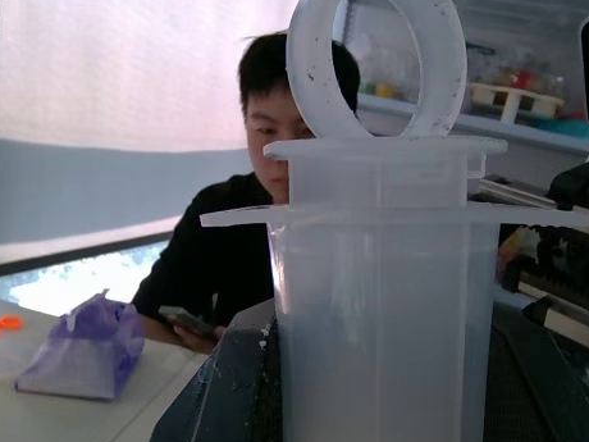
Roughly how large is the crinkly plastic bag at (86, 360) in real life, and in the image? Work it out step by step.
Physical size ≈ 12.9 cm
Edge pixels: (62, 395), (126, 304)
Size in pixels = √((126 − 62)² + (395 − 304)²) = 111 px
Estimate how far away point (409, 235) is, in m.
0.071
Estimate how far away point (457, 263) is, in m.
0.073
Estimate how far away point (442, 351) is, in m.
0.076
